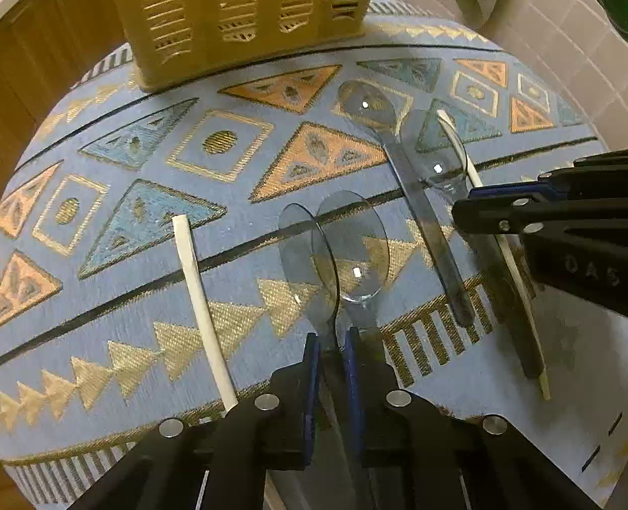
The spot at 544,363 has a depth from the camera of 14 cm.
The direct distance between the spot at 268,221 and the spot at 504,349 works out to 14 cm.
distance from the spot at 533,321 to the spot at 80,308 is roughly 25 cm
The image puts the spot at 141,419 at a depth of 11 cm.
